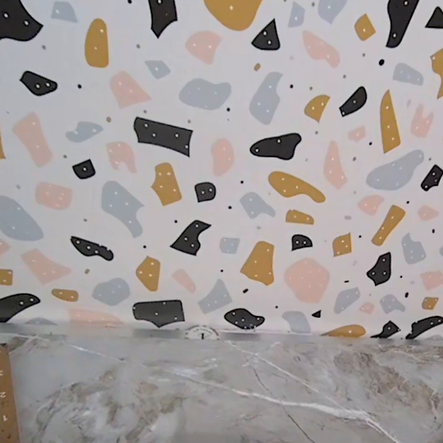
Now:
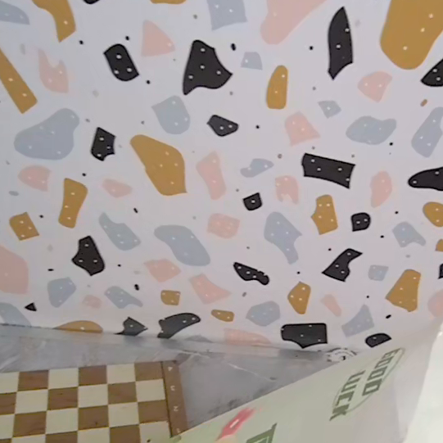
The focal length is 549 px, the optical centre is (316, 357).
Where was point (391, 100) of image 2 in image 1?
[222, 62]
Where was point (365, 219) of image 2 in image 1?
[210, 189]
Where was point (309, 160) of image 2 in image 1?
[142, 125]
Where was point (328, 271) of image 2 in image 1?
[177, 244]
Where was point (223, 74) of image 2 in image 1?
[32, 25]
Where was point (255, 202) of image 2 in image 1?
[87, 170]
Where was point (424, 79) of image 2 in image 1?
[255, 42]
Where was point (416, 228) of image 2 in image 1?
[264, 199]
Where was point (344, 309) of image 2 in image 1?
[198, 284]
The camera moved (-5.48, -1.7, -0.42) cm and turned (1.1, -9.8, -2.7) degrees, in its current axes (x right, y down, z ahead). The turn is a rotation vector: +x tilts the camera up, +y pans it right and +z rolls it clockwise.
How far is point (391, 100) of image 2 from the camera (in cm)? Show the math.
Match in image 1: (222, 62)
Lens distortion: small, but non-square pixels can throw off triangulation
Depth ≈ 50.0 cm
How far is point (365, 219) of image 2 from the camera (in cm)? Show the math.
Match in image 1: (210, 189)
Lens distortion: small, but non-square pixels can throw off triangulation
Depth ≈ 57.4 cm
